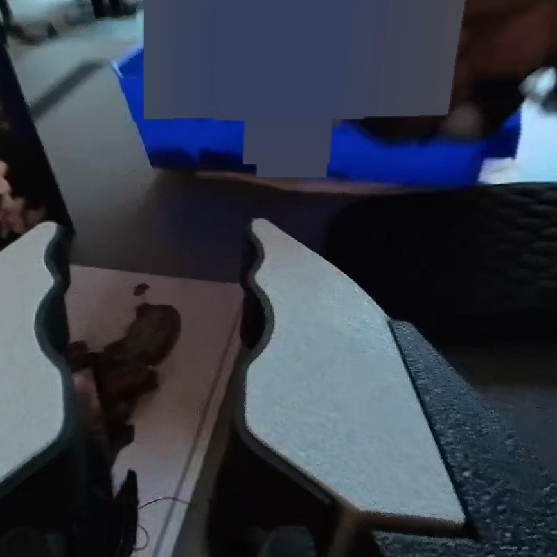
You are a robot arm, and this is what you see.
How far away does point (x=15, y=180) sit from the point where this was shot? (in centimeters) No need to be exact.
Seen from the camera, point (x=15, y=180) lies at a depth of 33 cm.
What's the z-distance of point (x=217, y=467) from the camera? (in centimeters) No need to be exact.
In camera coordinates, point (x=217, y=467) has a depth of 27 cm.
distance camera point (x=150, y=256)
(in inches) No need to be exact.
From the viewpoint of this photo, point (x=150, y=256) is 15 in away.
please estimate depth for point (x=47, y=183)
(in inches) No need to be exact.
From the viewpoint of this photo, point (x=47, y=183) is 14 in away.
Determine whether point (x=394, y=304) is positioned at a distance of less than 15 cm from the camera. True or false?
False
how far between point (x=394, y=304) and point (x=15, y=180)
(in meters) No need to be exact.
The distance from point (x=394, y=304) to point (x=15, y=180) is 0.26 m.
